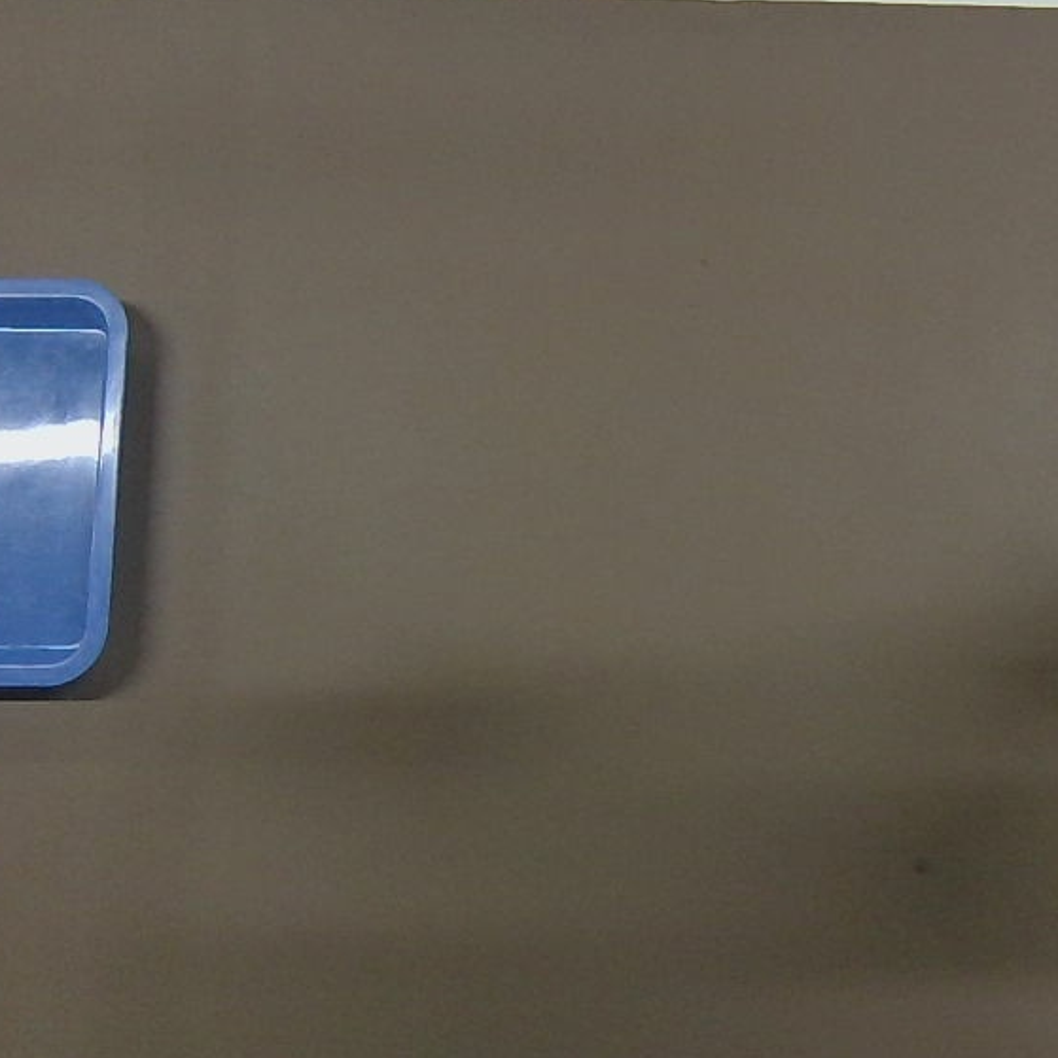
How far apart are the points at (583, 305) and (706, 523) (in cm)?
17.4
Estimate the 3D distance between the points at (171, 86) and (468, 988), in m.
0.656
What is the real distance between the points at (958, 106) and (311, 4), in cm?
46.8
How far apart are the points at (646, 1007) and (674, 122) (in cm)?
60.3
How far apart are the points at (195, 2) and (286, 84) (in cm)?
8.6
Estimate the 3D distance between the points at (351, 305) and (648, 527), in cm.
25.8
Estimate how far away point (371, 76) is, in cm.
92.5
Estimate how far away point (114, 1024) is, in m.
0.821
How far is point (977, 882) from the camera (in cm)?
85.1
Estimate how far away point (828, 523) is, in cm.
88.4
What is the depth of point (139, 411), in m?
0.875
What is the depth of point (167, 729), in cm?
85.1
